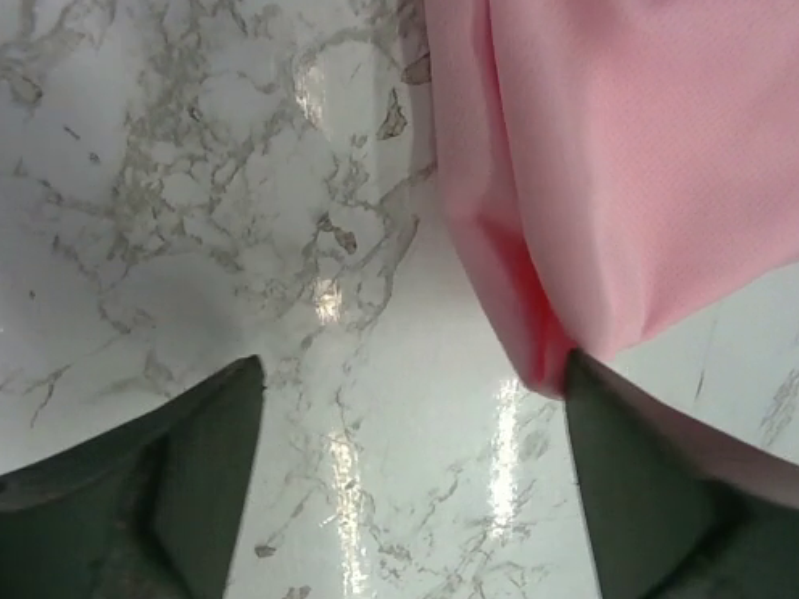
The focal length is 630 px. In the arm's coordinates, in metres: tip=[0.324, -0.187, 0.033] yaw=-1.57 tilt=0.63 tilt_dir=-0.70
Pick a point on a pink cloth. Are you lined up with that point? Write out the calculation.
Pink cloth: at (678, 87)
Where the gripper would land if lowered straight down: (372, 328)
Error right in the picture ≈ 0.060 m
Error up in the picture ≈ 0.062 m
Picture right, in the arm's axes = (cos(yaw), sin(yaw)) = (cos(-1.57), sin(-1.57)) = (0.001, -1.000)
Picture up, in the arm's axes = (-sin(yaw), cos(yaw)) = (1.000, 0.001)
Move = error right · picture right + error up · picture up = 0.060 · (0.001, -1.000) + 0.062 · (1.000, 0.001) = (0.062, -0.060) m
Target = tip + move = (0.324, -0.187) + (0.062, -0.060) = (0.386, -0.247) m
Distance to move = √(0.062² + (-0.060)²) = 0.086 m
Lined up (within 0.02 m)? 0.086 ≥ 0.02, so no
